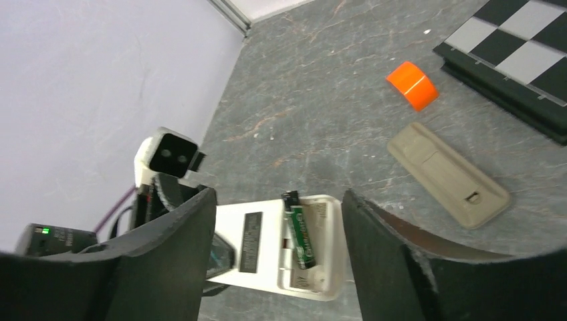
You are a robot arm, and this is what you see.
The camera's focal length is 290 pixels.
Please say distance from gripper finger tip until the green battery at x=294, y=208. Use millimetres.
It measures 17 millimetres.

